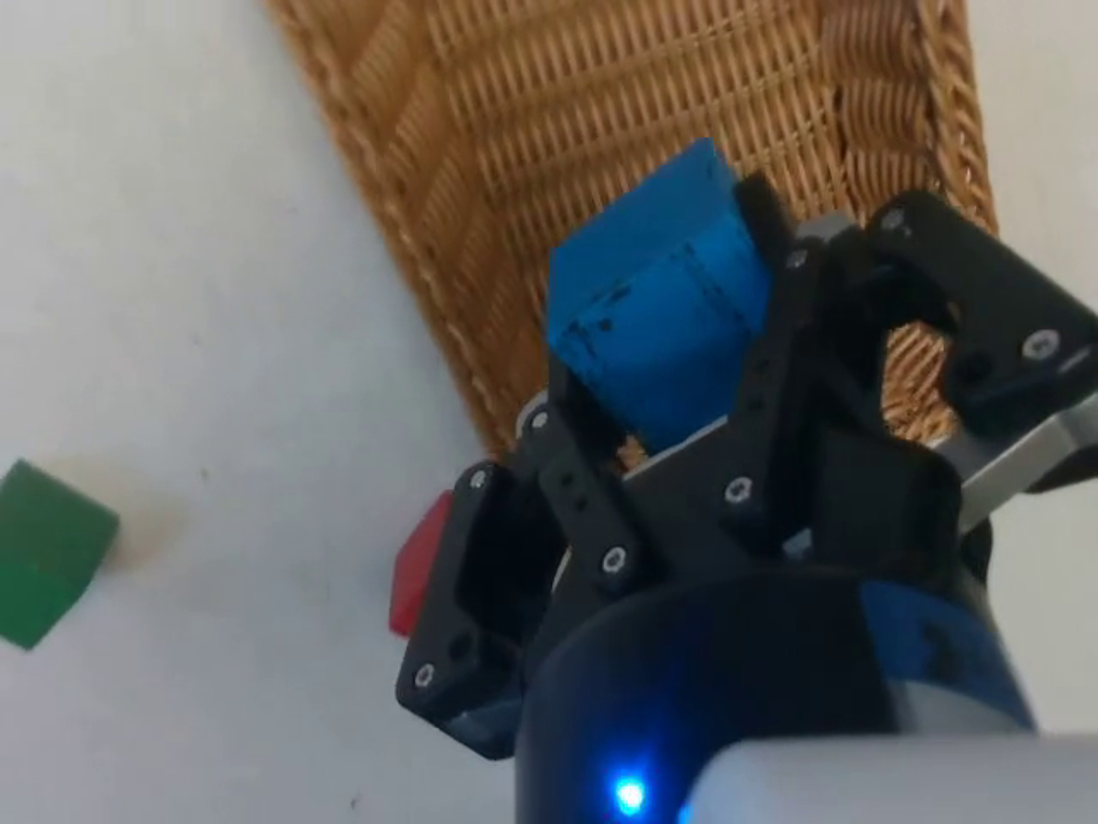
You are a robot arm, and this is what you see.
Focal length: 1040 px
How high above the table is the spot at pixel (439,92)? Approximately 0.7 in.
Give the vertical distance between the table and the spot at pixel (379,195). Approximately 2.6 in.
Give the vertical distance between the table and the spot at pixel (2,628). Approximately 2.0 in.
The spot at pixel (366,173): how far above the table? Approximately 2.6 in.
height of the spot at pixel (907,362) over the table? Approximately 1.5 in.
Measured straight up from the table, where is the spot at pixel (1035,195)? Approximately 0.0 in.
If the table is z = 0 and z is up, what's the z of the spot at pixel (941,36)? Approximately 2.2 in.
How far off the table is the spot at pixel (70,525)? Approximately 0.8 in.
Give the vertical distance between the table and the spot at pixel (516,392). Approximately 2.1 in.
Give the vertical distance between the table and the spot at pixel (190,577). Approximately 0.0 in.
